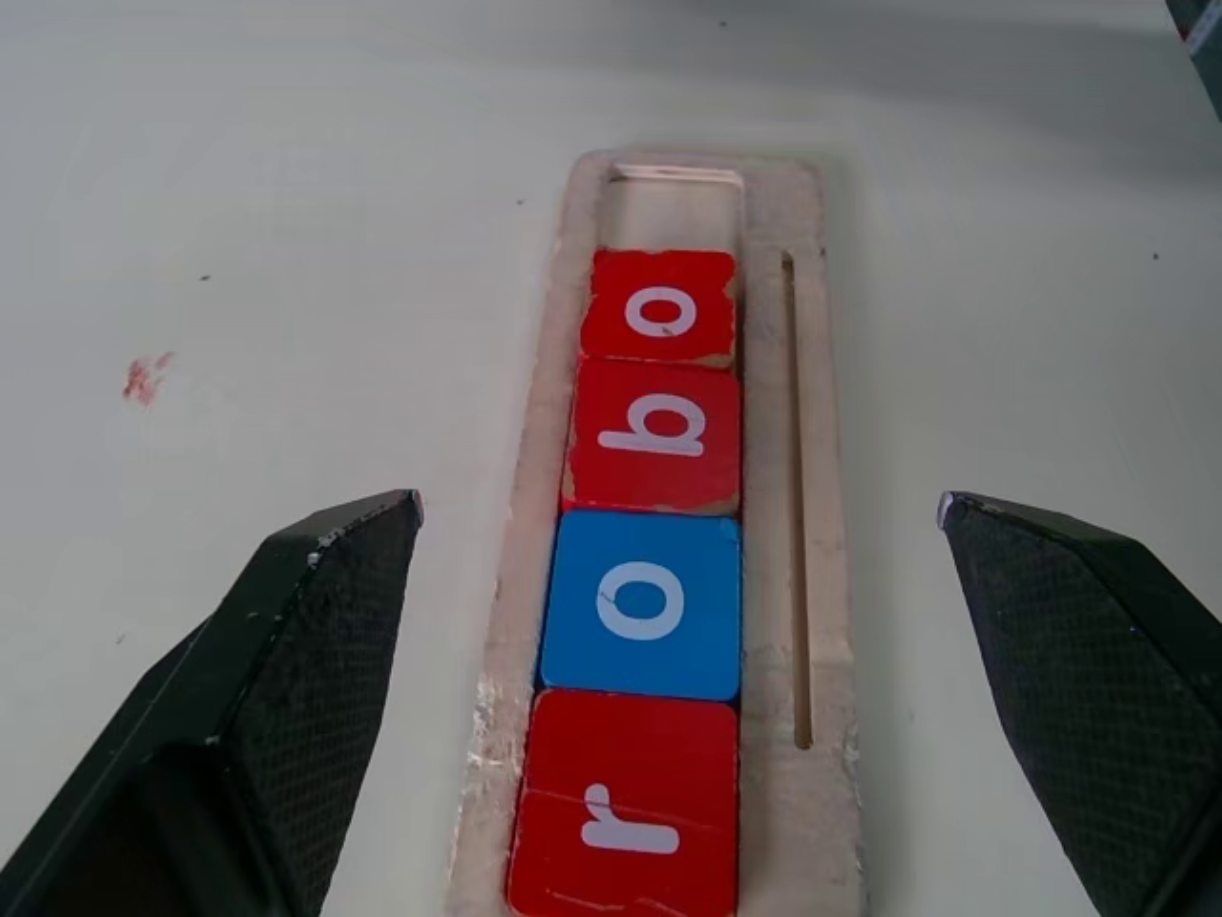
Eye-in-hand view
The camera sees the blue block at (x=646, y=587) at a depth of 5 in.
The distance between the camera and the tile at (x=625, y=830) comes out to 4 in.
